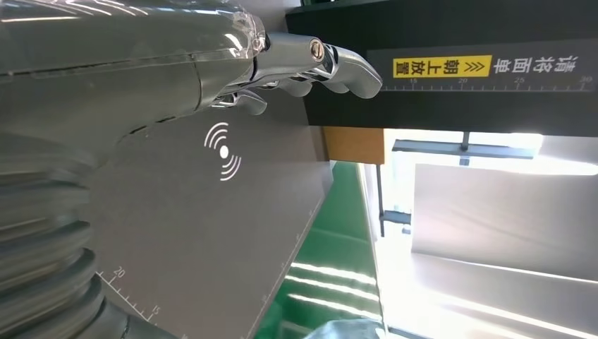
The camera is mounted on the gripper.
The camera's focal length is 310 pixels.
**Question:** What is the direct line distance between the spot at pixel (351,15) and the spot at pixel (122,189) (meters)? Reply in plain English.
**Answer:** Measured point to point, the spot at pixel (351,15) and the spot at pixel (122,189) are 0.272 meters apart.

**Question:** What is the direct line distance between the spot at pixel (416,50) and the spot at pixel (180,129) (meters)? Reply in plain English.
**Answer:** Measured point to point, the spot at pixel (416,50) and the spot at pixel (180,129) are 0.242 meters apart.

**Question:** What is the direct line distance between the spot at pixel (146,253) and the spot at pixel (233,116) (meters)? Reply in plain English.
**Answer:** Measured point to point, the spot at pixel (146,253) and the spot at pixel (233,116) are 0.139 meters apart.

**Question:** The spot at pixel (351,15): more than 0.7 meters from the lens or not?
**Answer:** no

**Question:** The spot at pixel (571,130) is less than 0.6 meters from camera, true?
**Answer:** yes

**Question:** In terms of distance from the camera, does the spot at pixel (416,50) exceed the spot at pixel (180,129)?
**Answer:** yes

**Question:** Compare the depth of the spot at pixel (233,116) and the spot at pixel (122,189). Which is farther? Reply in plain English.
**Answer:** When the spot at pixel (233,116) and the spot at pixel (122,189) are compared by camera distance, the farther is the spot at pixel (233,116).

